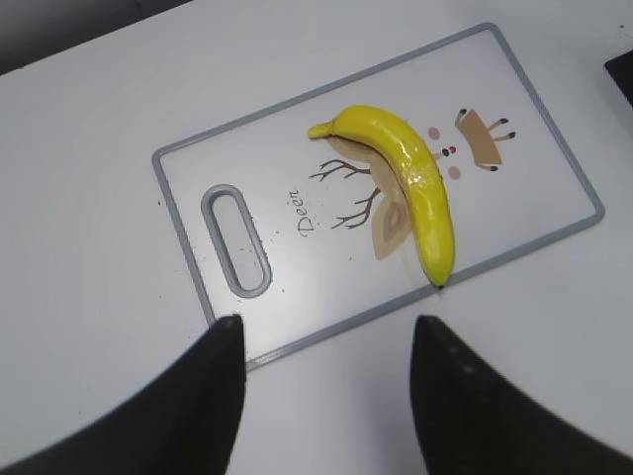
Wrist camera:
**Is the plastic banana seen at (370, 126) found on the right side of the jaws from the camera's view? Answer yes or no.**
yes

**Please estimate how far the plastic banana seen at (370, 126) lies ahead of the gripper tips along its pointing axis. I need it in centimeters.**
Along the gripper's pointing direction, the plastic banana seen at (370, 126) lies ahead of the fingertips by 32.0 centimeters.

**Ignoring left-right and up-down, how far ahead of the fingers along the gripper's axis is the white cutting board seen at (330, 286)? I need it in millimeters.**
For the fingertips to be even with the white cutting board seen at (330, 286), the arm must advance 274 millimeters.

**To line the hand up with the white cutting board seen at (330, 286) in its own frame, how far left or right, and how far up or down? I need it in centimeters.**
The alignment correction needed for the white cutting board seen at (330, 286) in the gripper's frame is 0.6 centimeters to the right and 12.6 centimeters down.

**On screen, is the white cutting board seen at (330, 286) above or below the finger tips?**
In the image, the white cutting board seen at (330, 286) is above the finger tips.

